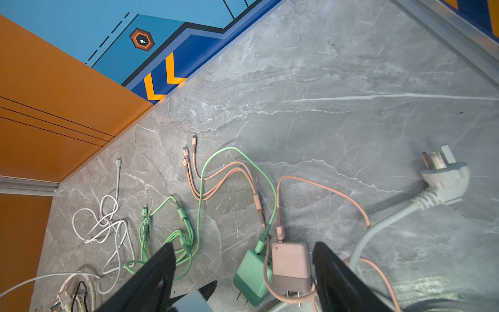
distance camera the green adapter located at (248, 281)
Roughly 0.22 m

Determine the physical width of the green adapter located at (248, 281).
Roughly 0.04 m

